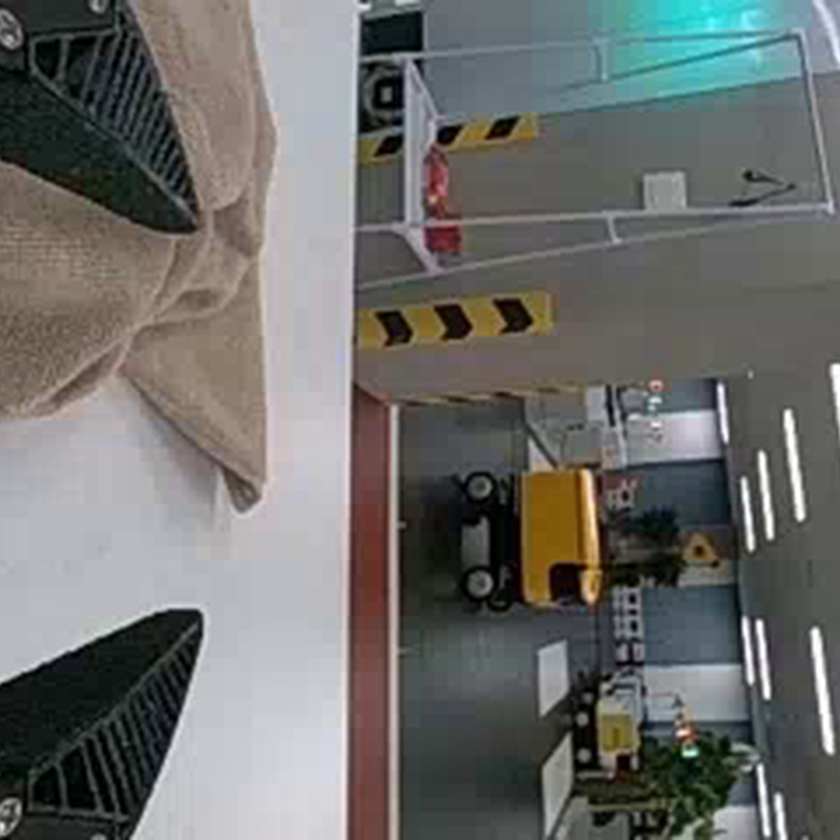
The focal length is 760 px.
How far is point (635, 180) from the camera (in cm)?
231.4
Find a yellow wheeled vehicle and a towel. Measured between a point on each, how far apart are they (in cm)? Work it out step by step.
Yellow wheeled vehicle: pixel (533, 540), depth ≈ 415.8 cm
Towel: pixel (40, 299), depth ≈ 29.0 cm
Offset in the image plane ≈ 80.4 cm
Depth offset = 415.8 - 29.0 = 386.8 cm
Total distance = √(offset in the image plane² + depth offset²) = √(80.4² + 386.8²) = 395.1 cm
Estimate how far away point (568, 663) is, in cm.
854.8
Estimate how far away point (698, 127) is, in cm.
229.4
